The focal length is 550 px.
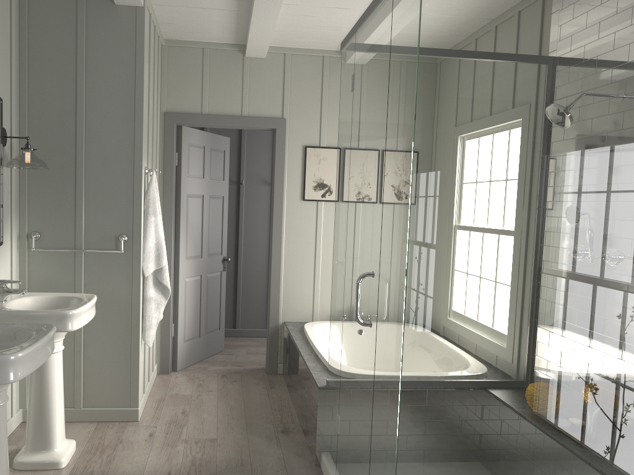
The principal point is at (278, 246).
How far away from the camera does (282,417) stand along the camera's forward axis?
3.80 m

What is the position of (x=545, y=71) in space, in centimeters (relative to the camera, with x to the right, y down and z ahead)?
(89, -58, 183)

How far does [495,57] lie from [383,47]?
50cm

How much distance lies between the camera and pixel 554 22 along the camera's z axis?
182 cm

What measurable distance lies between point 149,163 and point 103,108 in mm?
498

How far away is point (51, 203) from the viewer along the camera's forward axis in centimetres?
348

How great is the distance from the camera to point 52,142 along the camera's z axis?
136 inches

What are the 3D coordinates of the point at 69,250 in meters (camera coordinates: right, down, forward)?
(-1.33, 0.03, 3.47)

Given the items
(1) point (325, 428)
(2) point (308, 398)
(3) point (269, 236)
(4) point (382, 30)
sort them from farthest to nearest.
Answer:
(3) point (269, 236) → (2) point (308, 398) → (1) point (325, 428) → (4) point (382, 30)

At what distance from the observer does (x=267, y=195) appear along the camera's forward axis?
5.95m

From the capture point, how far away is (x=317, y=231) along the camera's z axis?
15.4ft

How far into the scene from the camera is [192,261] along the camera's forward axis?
4.83 m

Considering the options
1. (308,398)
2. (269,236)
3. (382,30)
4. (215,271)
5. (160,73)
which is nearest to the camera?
(382,30)

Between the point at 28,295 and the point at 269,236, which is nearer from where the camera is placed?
the point at 28,295

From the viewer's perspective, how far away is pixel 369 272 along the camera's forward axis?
7.27 feet

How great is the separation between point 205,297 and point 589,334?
3.62m

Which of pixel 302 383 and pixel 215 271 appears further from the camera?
pixel 215 271

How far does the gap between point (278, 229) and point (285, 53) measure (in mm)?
1473

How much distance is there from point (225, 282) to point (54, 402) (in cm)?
255

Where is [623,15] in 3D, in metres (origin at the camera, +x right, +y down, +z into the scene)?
(1.16, -0.78, 1.84)

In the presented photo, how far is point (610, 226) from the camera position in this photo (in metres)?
1.90

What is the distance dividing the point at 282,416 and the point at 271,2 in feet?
8.89

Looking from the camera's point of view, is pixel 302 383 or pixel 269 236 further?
pixel 269 236
